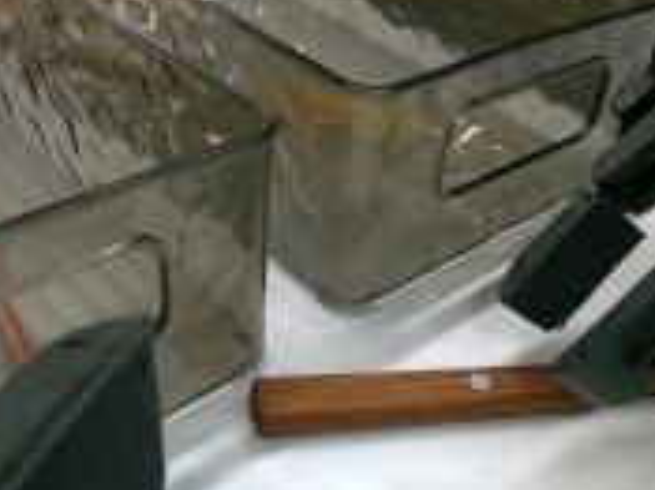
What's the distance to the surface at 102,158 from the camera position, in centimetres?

Approximately 27.0 cm

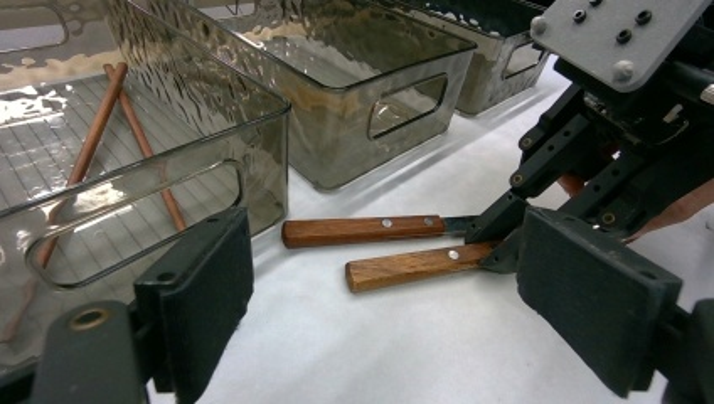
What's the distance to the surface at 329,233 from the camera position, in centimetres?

Approximately 21.1 cm

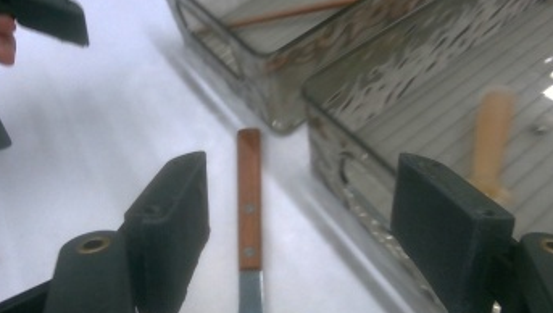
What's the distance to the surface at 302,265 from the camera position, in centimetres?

Approximately 20.3 cm

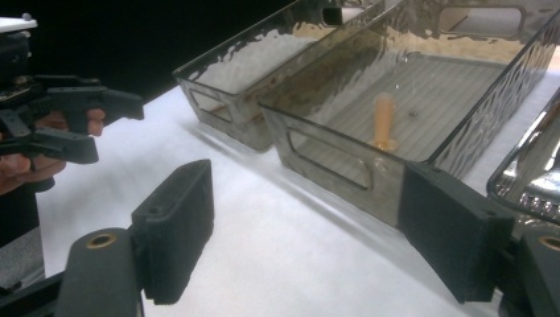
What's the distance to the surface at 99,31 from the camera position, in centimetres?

Approximately 57.4 cm

